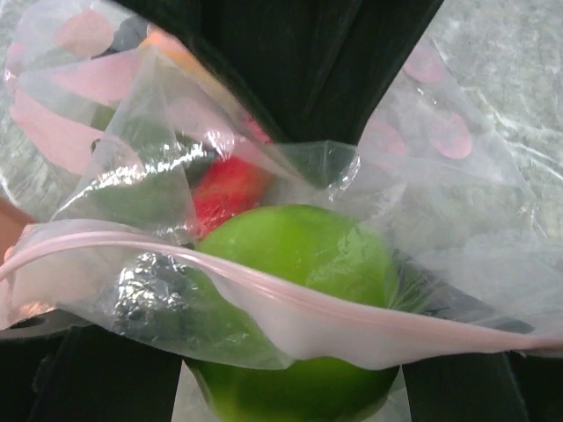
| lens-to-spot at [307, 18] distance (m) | 0.090 |
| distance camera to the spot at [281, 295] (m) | 0.076 |
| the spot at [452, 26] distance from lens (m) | 0.240 |
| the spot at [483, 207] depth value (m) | 0.178 |
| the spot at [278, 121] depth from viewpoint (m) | 0.105 |
